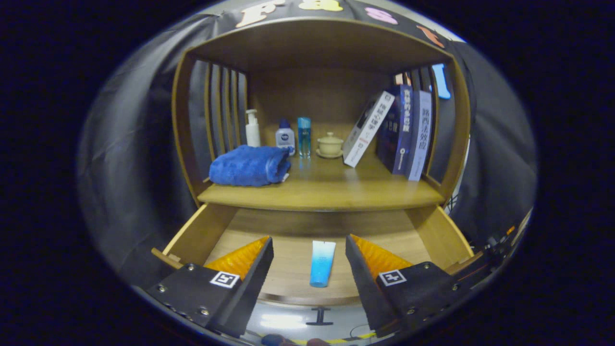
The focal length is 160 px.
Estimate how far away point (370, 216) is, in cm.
38.5
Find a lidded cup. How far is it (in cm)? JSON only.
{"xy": [330, 144], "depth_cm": 44.9}
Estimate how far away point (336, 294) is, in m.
0.198
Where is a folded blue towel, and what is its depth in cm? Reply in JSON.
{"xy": [250, 166], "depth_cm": 29.5}
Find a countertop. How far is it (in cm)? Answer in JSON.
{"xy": [327, 189], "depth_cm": 30.8}
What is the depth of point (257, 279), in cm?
8.3
